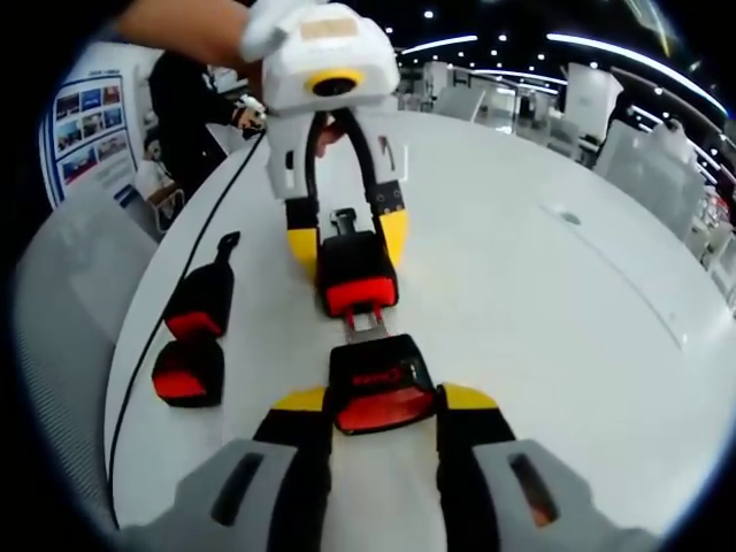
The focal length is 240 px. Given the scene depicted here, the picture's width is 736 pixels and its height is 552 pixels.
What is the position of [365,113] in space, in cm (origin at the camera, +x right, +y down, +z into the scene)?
(-0.7, -11.0, 13.0)

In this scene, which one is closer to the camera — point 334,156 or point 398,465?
point 398,465

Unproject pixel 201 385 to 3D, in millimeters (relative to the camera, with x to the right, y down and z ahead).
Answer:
(-98, 58, 102)

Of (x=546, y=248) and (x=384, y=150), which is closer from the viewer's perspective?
(x=384, y=150)

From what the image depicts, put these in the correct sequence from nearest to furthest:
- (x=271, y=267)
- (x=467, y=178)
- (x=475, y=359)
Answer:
(x=475, y=359) < (x=271, y=267) < (x=467, y=178)

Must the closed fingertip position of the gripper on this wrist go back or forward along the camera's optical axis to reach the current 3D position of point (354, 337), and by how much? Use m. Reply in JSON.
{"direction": "forward", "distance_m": 0.024}

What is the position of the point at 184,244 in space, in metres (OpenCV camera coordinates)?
(-0.267, -0.053, 0.258)

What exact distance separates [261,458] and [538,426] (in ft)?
0.454

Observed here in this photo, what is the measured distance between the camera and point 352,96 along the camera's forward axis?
0.335 feet

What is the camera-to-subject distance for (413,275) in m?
0.191

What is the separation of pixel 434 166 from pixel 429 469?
1.418ft

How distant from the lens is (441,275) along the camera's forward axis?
0.190 meters

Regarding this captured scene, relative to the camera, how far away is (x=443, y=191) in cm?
30.8

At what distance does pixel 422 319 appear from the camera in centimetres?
16.0

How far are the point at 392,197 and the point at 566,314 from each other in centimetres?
16.5

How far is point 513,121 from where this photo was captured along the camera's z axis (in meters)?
4.033

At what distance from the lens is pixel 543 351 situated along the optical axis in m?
0.133

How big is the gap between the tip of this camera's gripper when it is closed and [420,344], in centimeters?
3.9

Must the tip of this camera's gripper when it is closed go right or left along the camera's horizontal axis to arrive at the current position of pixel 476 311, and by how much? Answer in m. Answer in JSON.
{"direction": "right", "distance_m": 0.067}

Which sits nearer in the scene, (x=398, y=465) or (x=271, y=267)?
(x=398, y=465)

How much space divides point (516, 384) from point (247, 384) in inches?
6.51

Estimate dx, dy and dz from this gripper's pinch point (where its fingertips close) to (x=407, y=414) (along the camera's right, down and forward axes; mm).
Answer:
(10, -2, -28)

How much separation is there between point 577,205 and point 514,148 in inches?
14.75

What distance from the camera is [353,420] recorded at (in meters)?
0.095

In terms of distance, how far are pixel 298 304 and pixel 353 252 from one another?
0.056 meters

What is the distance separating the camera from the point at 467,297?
0.564ft

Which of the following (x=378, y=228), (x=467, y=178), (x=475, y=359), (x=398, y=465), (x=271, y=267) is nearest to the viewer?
(x=398, y=465)
